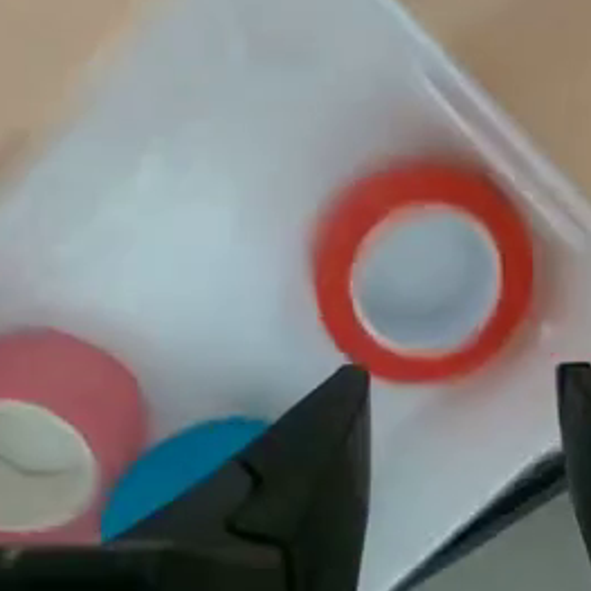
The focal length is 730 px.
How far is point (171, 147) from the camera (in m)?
0.210
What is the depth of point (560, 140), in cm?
22.2
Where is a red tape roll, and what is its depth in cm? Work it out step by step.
Position in the image: (421, 187)
Opposite edges: (315, 271), (533, 271)
Size in pixels = 533 − 315 = 218 px
Real size ≈ 6.5 cm
Depth = focal length × real size / size in pixels = 730 × 6.5 / 218 = 21.8 cm
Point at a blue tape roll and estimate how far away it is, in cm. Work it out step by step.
Position in the image: (192, 455)
Opposite edges: (102, 515), (243, 418)
Size in pixels = √((243 − 102)² + (515 − 418)²) = 171 px
Real size ≈ 4.7 cm
Depth = focal length × real size / size in pixels = 730 × 4.7 / 171 = 20.1 cm
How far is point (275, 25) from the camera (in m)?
0.202
